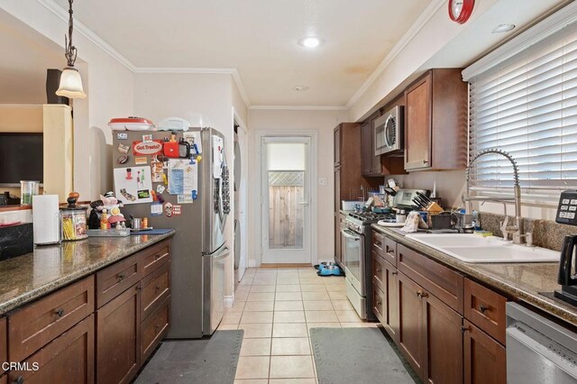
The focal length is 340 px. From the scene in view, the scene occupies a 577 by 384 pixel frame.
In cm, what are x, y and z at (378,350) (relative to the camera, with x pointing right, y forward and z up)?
(68, 254, -120)

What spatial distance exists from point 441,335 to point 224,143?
2.49 metres

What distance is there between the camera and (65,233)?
2164 millimetres

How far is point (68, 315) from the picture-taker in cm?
139

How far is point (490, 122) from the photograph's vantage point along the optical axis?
7.72ft

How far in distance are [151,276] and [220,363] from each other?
785 millimetres

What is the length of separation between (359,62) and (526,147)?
5.89 feet

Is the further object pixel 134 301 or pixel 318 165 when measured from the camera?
pixel 318 165

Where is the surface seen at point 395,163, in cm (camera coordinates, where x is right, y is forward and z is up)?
(123, 385, 33)

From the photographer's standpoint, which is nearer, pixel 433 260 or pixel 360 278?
pixel 433 260

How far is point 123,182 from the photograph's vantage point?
8.69 feet

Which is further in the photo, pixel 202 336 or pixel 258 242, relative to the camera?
pixel 258 242

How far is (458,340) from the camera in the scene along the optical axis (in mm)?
1541

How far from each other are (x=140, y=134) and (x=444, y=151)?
2342 millimetres

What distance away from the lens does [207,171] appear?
268cm

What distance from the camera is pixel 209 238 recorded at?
272cm

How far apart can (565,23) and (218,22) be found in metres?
2.10

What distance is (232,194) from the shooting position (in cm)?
362

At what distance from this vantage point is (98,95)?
2793mm

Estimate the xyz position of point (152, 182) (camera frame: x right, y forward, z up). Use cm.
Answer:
(-107, 266, 7)

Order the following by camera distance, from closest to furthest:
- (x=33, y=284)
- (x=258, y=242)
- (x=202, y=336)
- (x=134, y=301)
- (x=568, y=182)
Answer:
(x=33, y=284) < (x=568, y=182) < (x=134, y=301) < (x=202, y=336) < (x=258, y=242)

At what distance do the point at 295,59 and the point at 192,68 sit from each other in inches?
42.2

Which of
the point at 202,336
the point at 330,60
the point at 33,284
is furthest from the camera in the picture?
the point at 330,60
